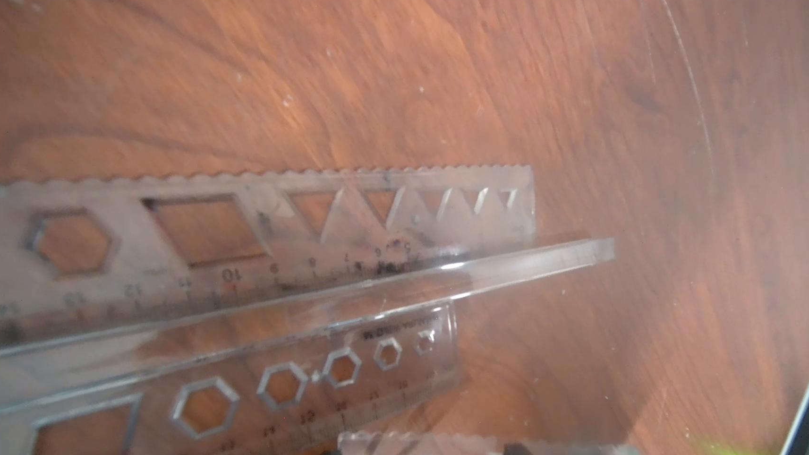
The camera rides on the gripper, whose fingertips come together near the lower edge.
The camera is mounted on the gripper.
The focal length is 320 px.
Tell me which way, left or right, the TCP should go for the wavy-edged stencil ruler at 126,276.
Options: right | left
left
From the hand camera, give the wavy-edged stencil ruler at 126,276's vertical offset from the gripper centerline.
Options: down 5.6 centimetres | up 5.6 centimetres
up 5.6 centimetres
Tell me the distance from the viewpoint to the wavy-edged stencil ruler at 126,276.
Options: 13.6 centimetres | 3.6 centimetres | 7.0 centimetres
7.0 centimetres
